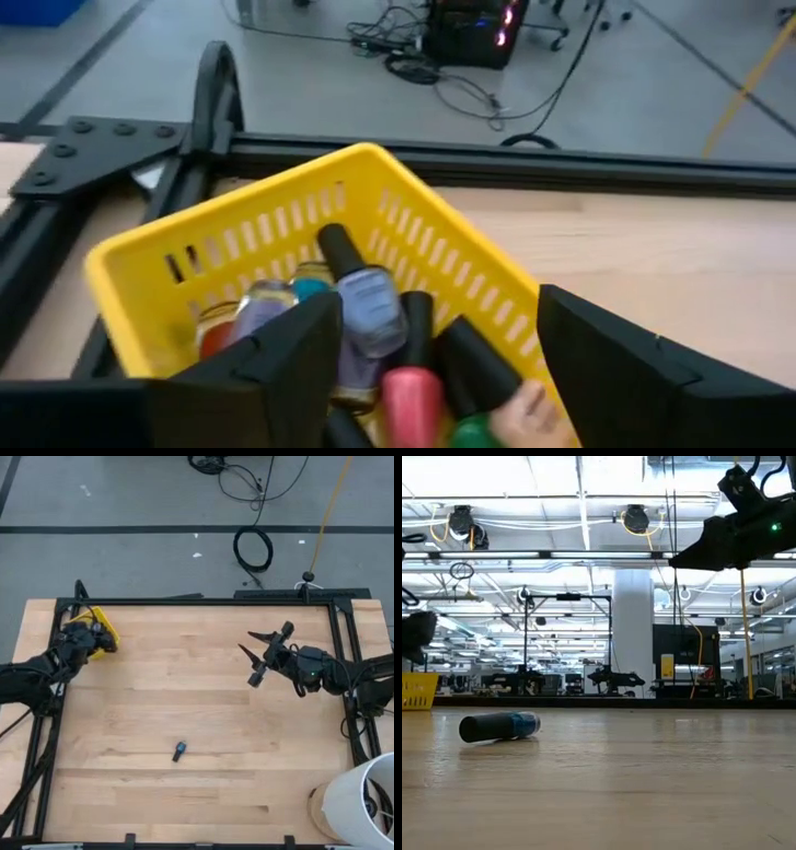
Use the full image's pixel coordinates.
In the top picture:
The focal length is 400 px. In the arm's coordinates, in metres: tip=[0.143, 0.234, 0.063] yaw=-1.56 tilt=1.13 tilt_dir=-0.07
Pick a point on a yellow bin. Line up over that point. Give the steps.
Yellow bin: at (249, 237)
Going straight down, the gripper lands at: (408, 371)
Error right in the picture ≈ -0.065 m
Error up in the picture ≈ 0.045 m
Picture right, in the arm's axes = (cos(yaw), sin(yaw)) = (cos(-1.56), sin(-1.56)) = (0.011, -1.000)
Picture up, in the arm's axes = (-sin(yaw), cos(yaw)) = (1.000, 0.011)
Move = error right × picture right + error up × picture up = -0.065 × (0.011, -1.000) + 0.045 × (1.000, 0.011) = (0.044, 0.065) m
New position = tip + move = (0.143, 0.234) + (0.044, 0.065) = (0.187, 0.299) m
Distance to move = √(0.044² + 0.065²) = 0.078 m
Lined up before the move (within 0.02 m)? 0.078 ≥ 0.02, so no
